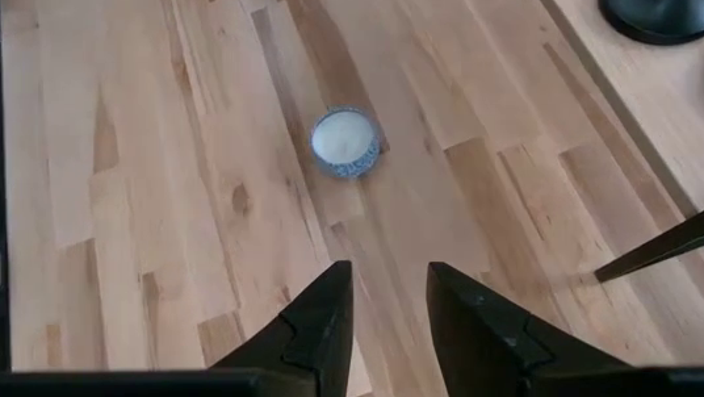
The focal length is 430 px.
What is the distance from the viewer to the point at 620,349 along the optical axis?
1.050ft

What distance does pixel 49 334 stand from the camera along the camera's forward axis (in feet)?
1.315

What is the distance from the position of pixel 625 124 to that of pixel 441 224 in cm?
17.1

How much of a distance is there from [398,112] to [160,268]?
27.5cm

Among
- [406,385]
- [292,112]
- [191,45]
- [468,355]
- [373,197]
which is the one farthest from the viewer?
[191,45]

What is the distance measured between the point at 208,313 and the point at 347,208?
15.8 centimetres

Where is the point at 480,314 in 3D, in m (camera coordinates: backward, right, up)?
(-0.074, 0.022, -0.020)

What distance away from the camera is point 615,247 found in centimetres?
34.6

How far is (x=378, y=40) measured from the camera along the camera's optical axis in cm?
45.6

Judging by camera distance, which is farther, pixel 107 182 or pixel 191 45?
pixel 191 45

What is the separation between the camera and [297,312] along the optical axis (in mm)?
75

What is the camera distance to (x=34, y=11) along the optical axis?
1.840ft

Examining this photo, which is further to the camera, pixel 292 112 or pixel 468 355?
pixel 292 112

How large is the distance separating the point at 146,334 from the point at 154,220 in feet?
0.360

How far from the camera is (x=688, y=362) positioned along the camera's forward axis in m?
0.310

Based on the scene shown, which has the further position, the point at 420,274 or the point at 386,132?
the point at 386,132

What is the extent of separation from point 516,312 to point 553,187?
1.089 feet

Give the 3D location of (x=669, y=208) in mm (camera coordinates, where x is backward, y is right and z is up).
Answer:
(-348, 264, -8)

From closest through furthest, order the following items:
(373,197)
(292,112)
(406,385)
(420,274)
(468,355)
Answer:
1. (468,355)
2. (406,385)
3. (420,274)
4. (373,197)
5. (292,112)

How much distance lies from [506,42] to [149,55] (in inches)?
15.75

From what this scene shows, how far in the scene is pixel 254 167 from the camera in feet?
1.402

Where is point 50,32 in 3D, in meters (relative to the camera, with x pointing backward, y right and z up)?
(-0.543, -0.382, 0.211)

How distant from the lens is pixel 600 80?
9.67 inches
